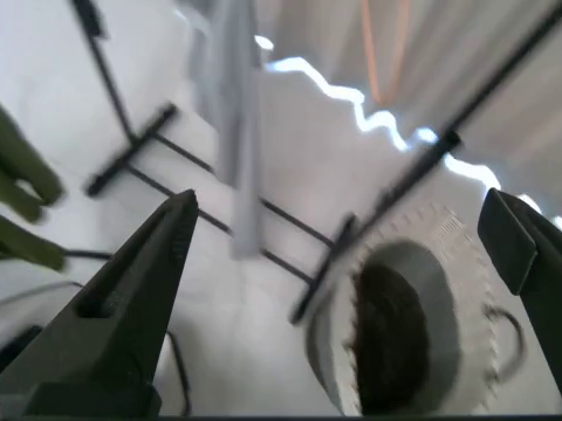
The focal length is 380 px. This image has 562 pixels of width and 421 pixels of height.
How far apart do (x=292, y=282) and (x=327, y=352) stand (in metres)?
0.34

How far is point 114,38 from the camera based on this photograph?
141.8 centimetres

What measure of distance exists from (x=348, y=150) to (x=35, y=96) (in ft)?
3.46

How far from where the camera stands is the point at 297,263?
118.6 cm

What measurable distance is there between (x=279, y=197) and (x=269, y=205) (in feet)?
0.14

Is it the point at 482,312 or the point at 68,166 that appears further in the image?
the point at 68,166

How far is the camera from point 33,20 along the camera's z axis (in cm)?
139.6

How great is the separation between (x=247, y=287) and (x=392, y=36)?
0.88 meters

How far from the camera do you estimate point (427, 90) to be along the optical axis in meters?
1.21

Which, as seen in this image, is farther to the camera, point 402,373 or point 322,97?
point 322,97

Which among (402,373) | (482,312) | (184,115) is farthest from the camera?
(184,115)

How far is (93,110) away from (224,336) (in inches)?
33.57

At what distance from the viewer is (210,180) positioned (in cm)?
125.0

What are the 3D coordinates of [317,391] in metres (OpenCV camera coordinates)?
(0.105, 0.512, 1.069)

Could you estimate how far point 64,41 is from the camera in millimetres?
1384

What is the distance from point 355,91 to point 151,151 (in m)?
0.76

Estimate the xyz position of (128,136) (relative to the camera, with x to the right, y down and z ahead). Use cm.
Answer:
(-45.7, -22.4, 118.2)

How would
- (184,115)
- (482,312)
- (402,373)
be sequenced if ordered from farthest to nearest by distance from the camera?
(184,115), (402,373), (482,312)

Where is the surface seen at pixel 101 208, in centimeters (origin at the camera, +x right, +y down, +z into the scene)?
(-53.6, -0.5, 118.3)

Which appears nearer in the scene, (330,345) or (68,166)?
(330,345)

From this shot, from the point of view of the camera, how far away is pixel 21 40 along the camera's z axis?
1362 mm

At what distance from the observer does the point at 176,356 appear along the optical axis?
105.2 cm

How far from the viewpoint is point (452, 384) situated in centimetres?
84.8
